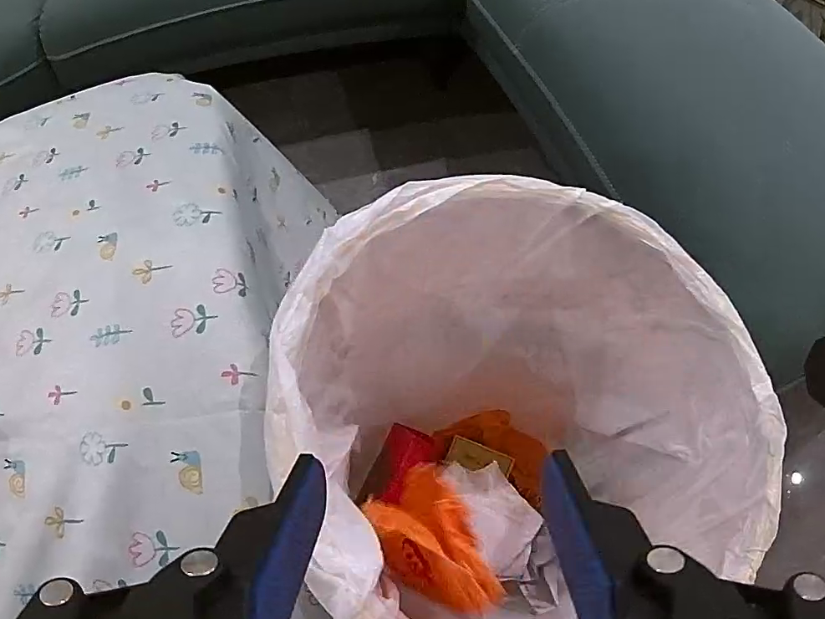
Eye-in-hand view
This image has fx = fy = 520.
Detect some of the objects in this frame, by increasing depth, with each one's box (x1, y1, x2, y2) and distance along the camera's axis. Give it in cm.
1. orange plastic wrapper: [364, 464, 505, 614]; 24.1 cm
2. orange plastic wrapper: [433, 410, 547, 511]; 43.0 cm

